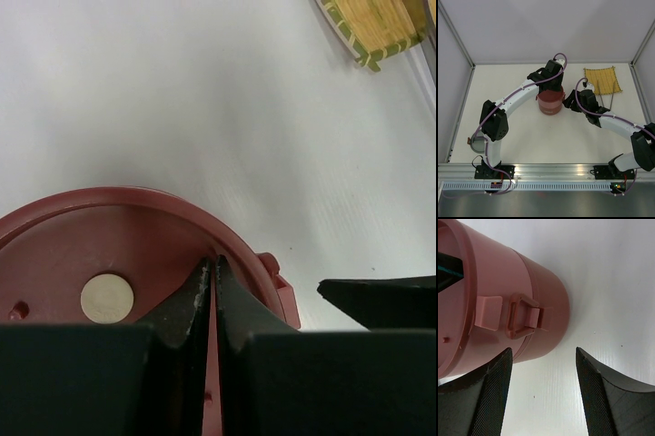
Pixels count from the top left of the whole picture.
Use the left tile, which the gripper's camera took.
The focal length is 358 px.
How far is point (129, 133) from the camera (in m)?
0.29
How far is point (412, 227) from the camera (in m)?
0.34
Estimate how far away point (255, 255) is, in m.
0.15
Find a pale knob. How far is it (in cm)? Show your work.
Location: (107, 299)
Endpoints: (80, 298), (133, 298)
Span in the image = 133 - 80 = 53 px
Physical span: about 2.1 cm
Depth = focal length * physical span / span in the image = 358 * 2.1 / 53 = 14.2 cm
